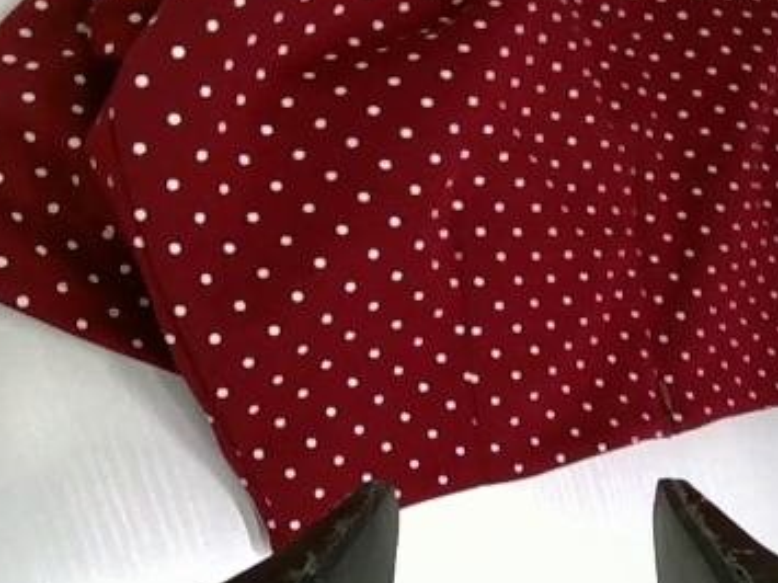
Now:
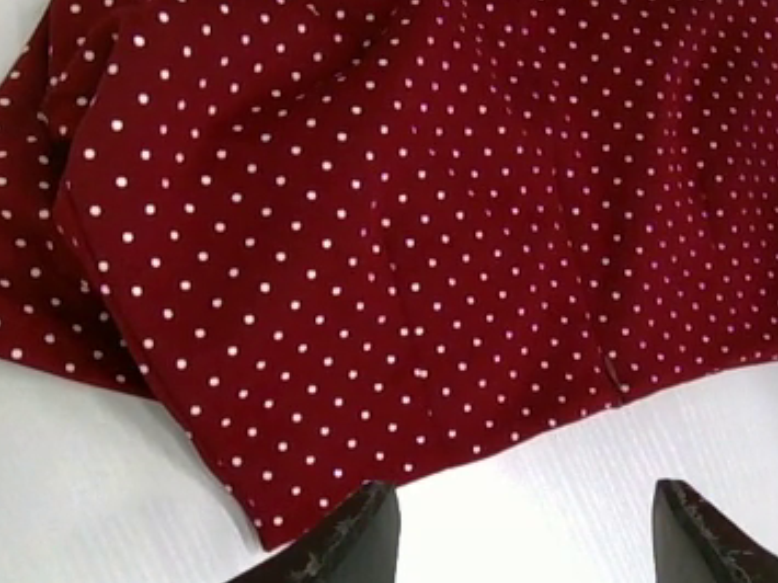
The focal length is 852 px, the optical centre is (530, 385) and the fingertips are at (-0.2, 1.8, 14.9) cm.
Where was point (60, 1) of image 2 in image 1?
out of view
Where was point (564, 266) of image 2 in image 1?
[631, 277]
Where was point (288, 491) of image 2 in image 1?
[310, 493]
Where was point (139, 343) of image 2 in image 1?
[169, 308]
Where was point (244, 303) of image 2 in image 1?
[293, 277]
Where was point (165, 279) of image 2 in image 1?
[208, 238]
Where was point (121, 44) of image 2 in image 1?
out of view
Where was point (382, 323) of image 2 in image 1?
[438, 317]
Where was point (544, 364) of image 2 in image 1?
[599, 382]
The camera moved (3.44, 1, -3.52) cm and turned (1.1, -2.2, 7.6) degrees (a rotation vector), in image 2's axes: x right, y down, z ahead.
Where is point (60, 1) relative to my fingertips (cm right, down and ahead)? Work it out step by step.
Match in image 1: out of view, so can't triangulate
Depth by eye: about 29.7 cm
Right of the camera: about -16.6 cm
Down from the camera: about -13.5 cm
From the fingertips = (right, down, depth) - fingertips = (-16.6, -13.5, 29.7) - (-0.2, 1.8, 14.9) = (-16.4, -15.3, 14.8) cm
If I closed now, would that point be between the fingertips? no
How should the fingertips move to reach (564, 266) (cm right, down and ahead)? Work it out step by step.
Match in image 1: (631, 277)
Lens distortion: small
Without the rotation = (631, 277) rotated by (-1.1, 2.2, -7.6) degrees = (650, 278)
Shift in x = 650 - 564 = 86 px
Pixels from centre = 650 - 530 = 120 px
Depth = (focal length * move right - pixels from centre * move ahead) / shift = (852 * 3.44 - 120 * (-3.52)) / 86 = (2930.88 - (-422.4)) / 86 = 3353.28 / 86 = 39.0 cm
Right of the camera = (x - centre x) * depth / focal length = (564 - 530) * 39.0 / 852 = 1.6 cm
Down from the camera = (y - centre y) * depth / focal length = (266 - 385) * 39.0 / 852 = -5.4 cm
From the fingertips = (right, down, depth) - fingertips = (1.6, -5.4, 39.0) - (-0.2, 1.8, 14.9) = (1.8, -7.2, 24.1) cm
If I closed now, would that point be between the fingertips? no
